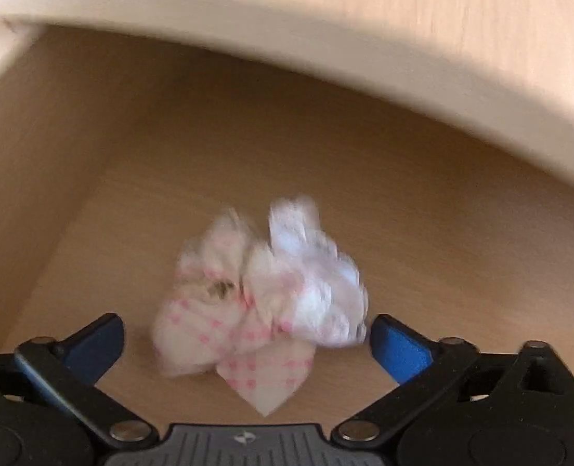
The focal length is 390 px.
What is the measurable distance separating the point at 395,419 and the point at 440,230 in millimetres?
121

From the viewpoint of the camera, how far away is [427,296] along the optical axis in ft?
0.51

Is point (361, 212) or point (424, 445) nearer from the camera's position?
point (424, 445)

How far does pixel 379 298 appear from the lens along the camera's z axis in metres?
0.16

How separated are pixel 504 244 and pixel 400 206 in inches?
2.16

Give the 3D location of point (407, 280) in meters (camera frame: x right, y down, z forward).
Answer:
(0.051, 0.020, 0.159)

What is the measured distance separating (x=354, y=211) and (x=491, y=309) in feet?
0.25

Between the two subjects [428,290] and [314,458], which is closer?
[314,458]

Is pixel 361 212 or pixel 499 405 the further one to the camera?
pixel 361 212

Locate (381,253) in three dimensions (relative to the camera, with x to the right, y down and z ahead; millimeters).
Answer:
(41, 9, 164)

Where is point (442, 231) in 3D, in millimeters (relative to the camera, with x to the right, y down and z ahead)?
(71, 0, 168)

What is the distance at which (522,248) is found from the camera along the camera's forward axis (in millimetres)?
164

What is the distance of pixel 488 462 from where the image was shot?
4.7 cm

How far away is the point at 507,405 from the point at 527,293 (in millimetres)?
117

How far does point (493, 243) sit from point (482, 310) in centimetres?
3.3

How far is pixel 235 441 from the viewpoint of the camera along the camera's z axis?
5.6cm

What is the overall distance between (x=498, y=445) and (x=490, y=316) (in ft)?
0.38

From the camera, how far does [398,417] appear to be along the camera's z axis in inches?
2.49

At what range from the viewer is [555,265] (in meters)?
0.16

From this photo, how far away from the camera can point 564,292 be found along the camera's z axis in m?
0.16

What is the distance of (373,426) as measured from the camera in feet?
0.20
